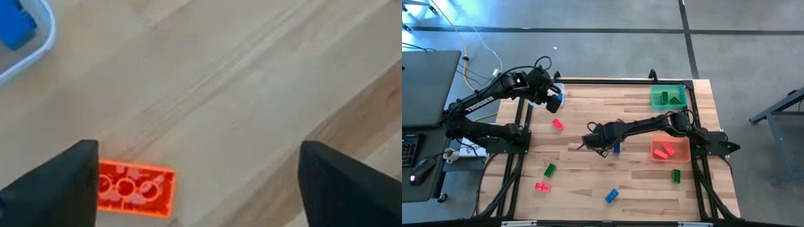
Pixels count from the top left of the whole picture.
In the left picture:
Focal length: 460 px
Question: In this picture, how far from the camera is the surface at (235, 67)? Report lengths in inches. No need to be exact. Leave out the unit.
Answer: 13

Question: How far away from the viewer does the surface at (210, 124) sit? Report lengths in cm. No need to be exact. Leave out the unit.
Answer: 34

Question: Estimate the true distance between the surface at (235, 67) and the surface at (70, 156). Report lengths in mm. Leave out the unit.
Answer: 258

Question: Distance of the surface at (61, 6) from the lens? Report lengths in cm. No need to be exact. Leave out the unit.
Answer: 31

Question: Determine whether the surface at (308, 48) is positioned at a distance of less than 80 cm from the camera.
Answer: yes

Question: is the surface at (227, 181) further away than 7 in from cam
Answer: yes

